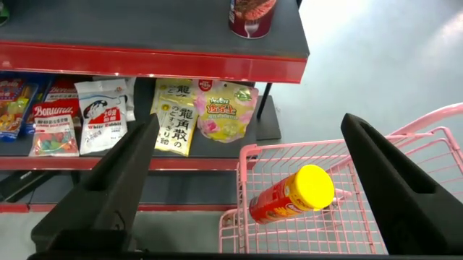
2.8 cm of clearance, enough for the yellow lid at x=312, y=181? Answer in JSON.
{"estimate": false}
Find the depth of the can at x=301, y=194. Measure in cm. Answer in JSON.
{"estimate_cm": 36.2}
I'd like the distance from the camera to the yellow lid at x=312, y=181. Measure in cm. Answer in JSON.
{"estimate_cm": 37.5}
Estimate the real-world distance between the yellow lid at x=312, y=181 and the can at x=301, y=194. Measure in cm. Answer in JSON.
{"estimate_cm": 3.1}
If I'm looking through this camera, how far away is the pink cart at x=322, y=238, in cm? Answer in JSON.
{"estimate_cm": 111.6}
